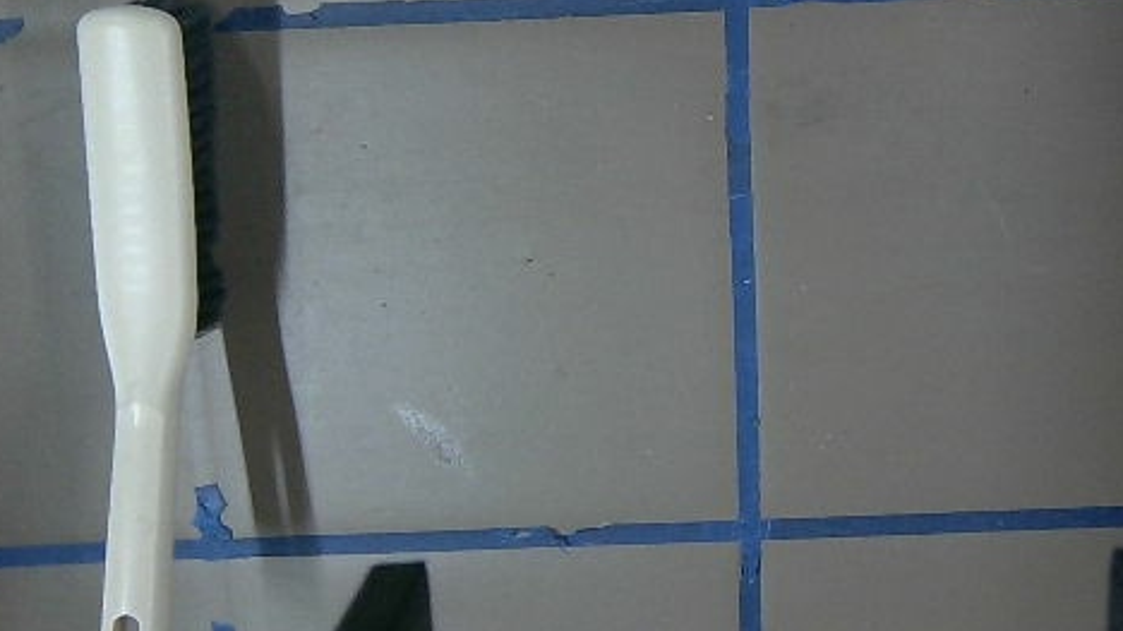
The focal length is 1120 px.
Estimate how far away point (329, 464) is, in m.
0.50
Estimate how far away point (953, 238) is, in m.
0.48
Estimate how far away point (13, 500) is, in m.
0.51
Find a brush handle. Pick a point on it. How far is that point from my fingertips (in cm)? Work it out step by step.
Where the fingertips would meet: pixel (761, 581), depth ≈ 16.0 cm
Brush handle: pixel (137, 550), depth ≈ 42.7 cm
Forward = object depth - fingertip depth = 42.7 - 16.0 = 26.7 cm
Right of the fingertips ≈ -21.9 cm
Down from the fingertips ≈ 8.4 cm
Total distance = √(forward² + right² + down²) = √(26.7² + (-21.9)² + 8.4²) = 35.5 cm
